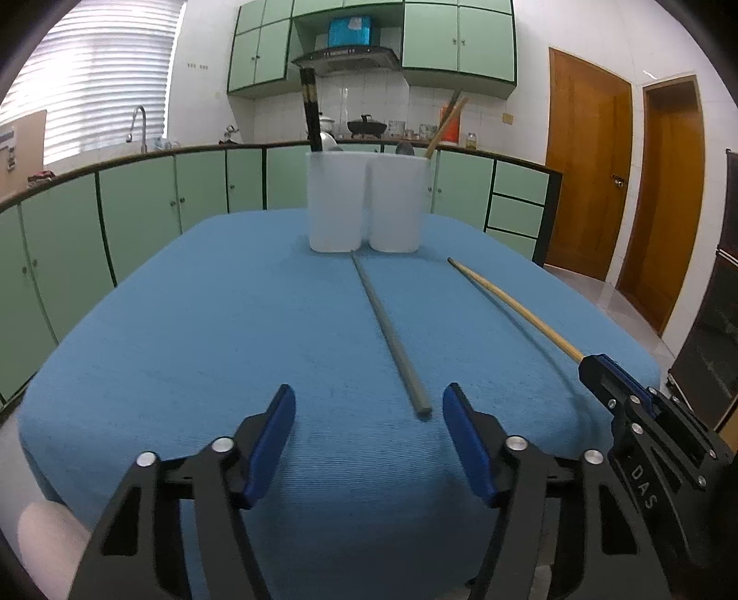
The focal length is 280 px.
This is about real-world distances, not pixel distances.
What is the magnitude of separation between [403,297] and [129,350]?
9.03 inches

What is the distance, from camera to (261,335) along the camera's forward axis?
0.601 ft

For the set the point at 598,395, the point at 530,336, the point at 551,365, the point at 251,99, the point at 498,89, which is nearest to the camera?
the point at 598,395

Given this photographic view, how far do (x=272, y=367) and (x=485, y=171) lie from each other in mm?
1817

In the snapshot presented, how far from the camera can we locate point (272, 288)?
0.244 metres

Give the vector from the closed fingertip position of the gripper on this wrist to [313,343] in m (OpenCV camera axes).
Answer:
(-0.036, -0.016, 0.050)

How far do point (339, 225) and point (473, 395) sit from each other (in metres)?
0.252

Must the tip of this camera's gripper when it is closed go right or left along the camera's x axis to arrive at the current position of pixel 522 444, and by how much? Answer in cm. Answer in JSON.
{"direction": "right", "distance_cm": 4.6}

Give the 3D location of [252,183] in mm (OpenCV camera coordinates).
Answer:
(-878, -980, 1825)

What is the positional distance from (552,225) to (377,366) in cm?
191.9

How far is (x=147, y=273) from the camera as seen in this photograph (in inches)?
10.47

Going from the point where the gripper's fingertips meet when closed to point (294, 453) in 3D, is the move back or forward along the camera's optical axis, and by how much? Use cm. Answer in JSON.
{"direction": "back", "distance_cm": 1.9}

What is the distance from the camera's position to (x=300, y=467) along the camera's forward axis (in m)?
0.107

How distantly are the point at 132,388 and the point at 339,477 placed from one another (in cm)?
13.7

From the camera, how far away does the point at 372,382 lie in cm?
15.4

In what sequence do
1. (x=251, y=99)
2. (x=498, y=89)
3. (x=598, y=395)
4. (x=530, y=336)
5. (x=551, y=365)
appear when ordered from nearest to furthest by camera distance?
(x=598, y=395) → (x=551, y=365) → (x=530, y=336) → (x=498, y=89) → (x=251, y=99)

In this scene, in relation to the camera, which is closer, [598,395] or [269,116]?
[598,395]

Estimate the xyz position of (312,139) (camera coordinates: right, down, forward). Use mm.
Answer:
(-62, -192, 263)

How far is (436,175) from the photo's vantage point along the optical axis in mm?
1614

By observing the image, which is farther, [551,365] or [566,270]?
[566,270]

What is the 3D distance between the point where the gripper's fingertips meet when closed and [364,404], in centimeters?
1.5

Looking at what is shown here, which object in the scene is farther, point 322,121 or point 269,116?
point 269,116

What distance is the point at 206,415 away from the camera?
0.121 metres

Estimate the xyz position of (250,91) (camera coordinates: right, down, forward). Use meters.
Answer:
(-1.058, -1.988, 1.763)

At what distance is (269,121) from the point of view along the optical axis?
2.166 m

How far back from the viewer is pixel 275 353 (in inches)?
6.65

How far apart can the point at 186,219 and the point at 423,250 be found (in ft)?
5.073
